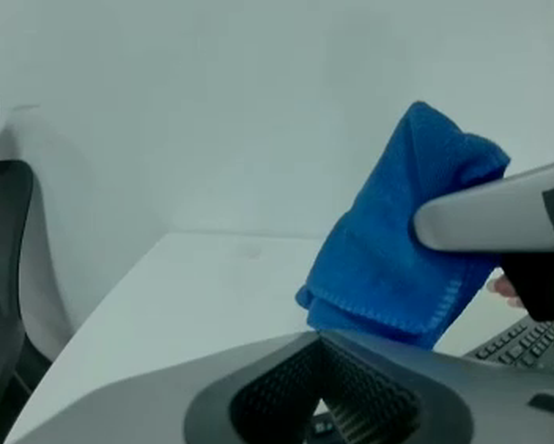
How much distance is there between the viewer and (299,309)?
0.325m

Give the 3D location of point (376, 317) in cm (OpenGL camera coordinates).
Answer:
(4.7, -4.7, -10.5)

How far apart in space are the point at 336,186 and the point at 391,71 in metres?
0.309

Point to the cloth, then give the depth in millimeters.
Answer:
(406,225), 102 millimeters

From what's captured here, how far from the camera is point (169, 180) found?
51.1cm

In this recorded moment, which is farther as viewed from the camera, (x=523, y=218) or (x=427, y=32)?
(x=427, y=32)

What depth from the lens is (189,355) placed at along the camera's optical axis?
242 millimetres

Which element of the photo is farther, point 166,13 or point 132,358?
point 166,13

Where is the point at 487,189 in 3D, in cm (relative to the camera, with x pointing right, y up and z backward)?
(7.7, 1.2, -6.7)

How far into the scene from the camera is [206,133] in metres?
0.486

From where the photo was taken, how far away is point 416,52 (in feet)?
1.440

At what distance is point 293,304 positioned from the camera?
33.4 centimetres

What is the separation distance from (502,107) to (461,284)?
801 millimetres

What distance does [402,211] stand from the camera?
103mm

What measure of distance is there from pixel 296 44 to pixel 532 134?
83.7 cm

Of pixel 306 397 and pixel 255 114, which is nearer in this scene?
pixel 306 397

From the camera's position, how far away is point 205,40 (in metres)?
0.423
